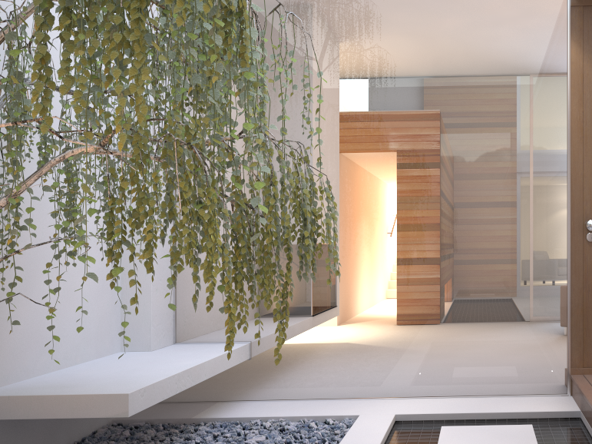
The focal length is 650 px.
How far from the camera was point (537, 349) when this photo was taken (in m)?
3.93

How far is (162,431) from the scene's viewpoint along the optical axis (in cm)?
404

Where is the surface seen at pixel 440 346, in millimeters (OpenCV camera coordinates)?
(930, 813, 4103)

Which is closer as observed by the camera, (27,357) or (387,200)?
(27,357)

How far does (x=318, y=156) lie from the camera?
4379 mm

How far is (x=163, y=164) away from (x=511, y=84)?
9.09ft

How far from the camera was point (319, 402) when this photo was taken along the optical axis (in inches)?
167

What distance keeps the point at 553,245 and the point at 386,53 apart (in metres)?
1.68

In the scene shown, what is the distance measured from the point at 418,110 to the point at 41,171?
97.9 inches

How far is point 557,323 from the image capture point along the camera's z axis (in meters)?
3.89

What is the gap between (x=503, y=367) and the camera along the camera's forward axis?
3984mm

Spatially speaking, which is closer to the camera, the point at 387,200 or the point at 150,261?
the point at 150,261

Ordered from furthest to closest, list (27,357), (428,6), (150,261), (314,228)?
(428,6)
(27,357)
(314,228)
(150,261)

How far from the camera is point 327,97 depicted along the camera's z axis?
438 centimetres

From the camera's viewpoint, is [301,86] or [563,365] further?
[301,86]

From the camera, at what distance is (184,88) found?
2.23m

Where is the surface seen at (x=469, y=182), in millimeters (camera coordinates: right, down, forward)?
(1099, -263, 4093)

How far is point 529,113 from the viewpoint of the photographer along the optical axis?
158 inches

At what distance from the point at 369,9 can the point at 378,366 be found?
234cm

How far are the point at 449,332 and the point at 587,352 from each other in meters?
0.92

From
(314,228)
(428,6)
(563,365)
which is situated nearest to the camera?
(314,228)

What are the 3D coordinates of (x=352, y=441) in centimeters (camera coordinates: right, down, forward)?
(30, 112, 332)

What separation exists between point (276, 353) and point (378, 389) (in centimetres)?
208
